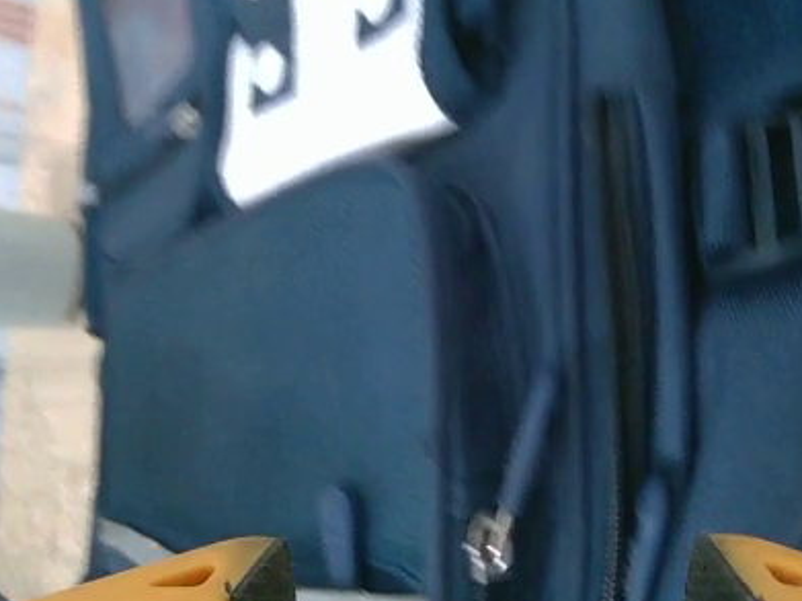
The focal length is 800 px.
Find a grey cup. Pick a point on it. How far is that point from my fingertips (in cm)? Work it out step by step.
Where the fingertips would meet: pixel (502, 589), depth ~ 9.4 cm
Grey cup: pixel (9, 263), depth ~ 48.3 cm
Ahead = object depth - fingertip depth = 48.3 - 9.4 = 38.9 cm
Right of the fingertips ~ -29.5 cm
Down from the fingertips ~ -4.9 cm
Total distance = sqrt(ahead**2 + right**2 + down**2) = sqrt(38.9**2 + (-29.5)**2 + (-4.9)**2) = 49.1 cm
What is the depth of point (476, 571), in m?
0.16
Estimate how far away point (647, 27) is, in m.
0.17
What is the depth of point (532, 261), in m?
0.17
